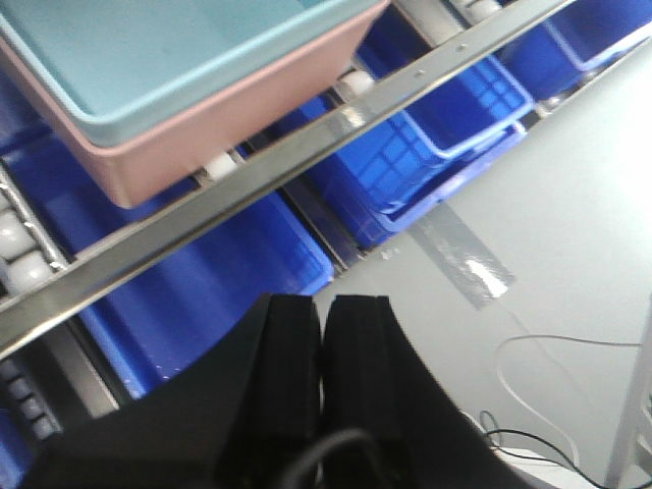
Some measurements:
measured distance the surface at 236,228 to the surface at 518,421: 86.3cm
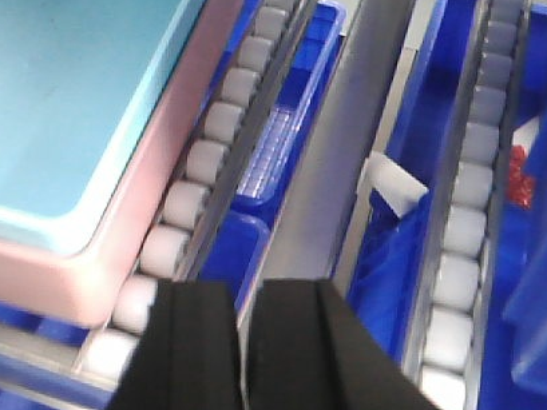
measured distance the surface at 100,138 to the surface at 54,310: 11.0cm
